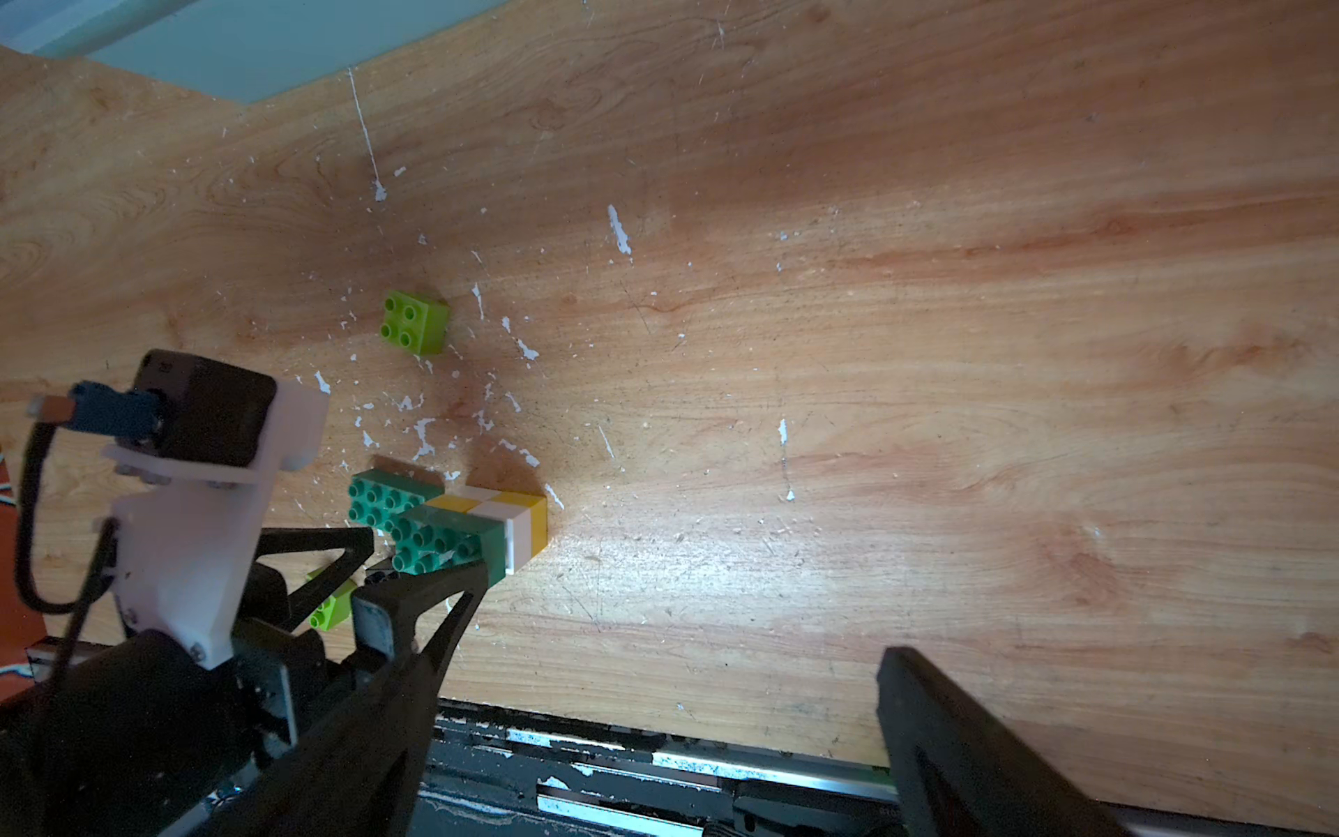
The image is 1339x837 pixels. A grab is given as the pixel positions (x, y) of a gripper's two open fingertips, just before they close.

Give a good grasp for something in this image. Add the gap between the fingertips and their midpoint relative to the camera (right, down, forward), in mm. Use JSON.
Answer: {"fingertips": [[383, 300], [460, 346]], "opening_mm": 67, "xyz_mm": [-154, -52, 309]}

